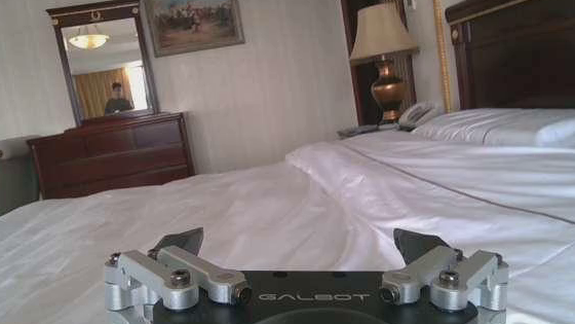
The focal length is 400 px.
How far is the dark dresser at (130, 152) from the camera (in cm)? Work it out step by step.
Real size: about 113.1 cm
Edge pixels: (36, 167), (187, 144)
Size in the image = sqrt((187 - 36)^2 + (167 - 144)^2) = 153 px
Depth = focal length * real size / size in the image = 400 * 113.1 / 153 = 295.7 cm
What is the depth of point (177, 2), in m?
3.473
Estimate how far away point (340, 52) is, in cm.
376.5
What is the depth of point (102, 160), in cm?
306.2
